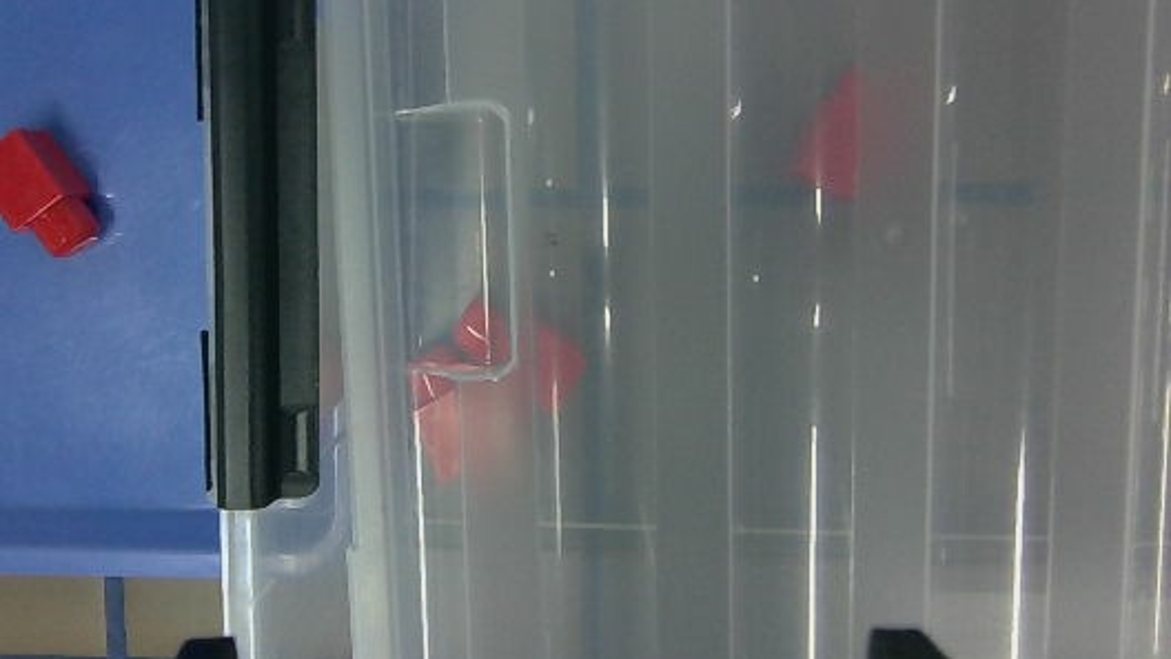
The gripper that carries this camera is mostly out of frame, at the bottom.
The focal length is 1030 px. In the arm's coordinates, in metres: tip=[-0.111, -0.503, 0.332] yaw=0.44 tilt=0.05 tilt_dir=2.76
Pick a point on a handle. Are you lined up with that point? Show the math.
Handle: pixel (256, 16)
Going straight down, the gripper lands at: (523, 354)
Gap right in the picture ~ -0.080 m
Gap up in the picture ~ 0.127 m
Picture right, in the arm's axes = (cos(yaw), sin(yaw)) = (cos(0.44), sin(0.44)) = (0.905, 0.426)
Picture up, in the arm's axes = (-sin(yaw), cos(yaw)) = (-0.426, 0.905)
Move = gap right * picture right + gap up * picture up = -0.080 * (0.905, 0.426) + 0.127 * (-0.426, 0.905) = (-0.127, 0.081) m
Target = tip + move = (-0.111, -0.503) + (-0.127, 0.081) = (-0.238, -0.422) m
Distance to move = sqrt((-0.127)**2 + 0.081**2) = 0.151 m
Lined up (within 0.02 m)? 0.151 >= 0.02, so no
